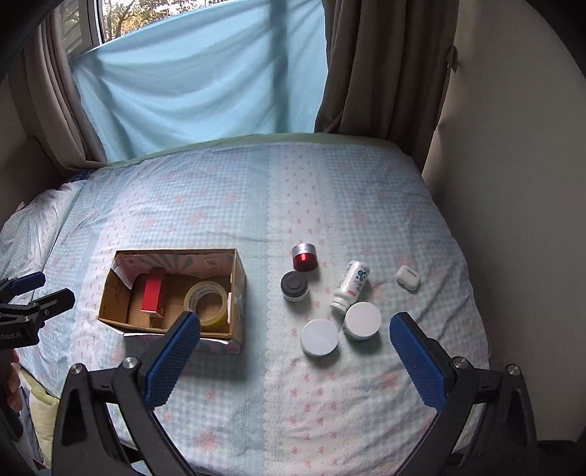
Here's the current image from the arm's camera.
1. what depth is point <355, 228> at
Roughly 54.5cm.
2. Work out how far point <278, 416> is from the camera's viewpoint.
It's about 32.5cm away.
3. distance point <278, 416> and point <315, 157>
72.0cm
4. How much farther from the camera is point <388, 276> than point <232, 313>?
by 12.4cm
